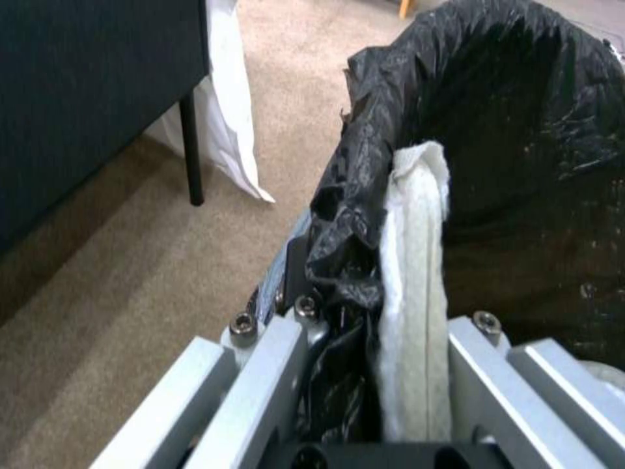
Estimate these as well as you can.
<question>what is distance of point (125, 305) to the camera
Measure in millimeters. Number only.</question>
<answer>477</answer>
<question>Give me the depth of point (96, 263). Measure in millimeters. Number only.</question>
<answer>512</answer>
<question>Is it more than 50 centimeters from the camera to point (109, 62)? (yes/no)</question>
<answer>No.</answer>
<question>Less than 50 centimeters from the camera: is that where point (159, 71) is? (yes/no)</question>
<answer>Yes.</answer>
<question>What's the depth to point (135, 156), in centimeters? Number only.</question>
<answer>67.5</answer>
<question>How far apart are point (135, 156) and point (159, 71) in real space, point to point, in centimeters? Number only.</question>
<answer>31.8</answer>
